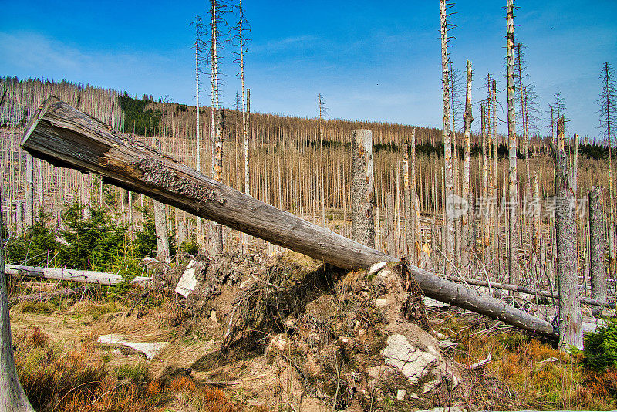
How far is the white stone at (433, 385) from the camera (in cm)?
319.3
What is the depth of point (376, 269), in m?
3.795
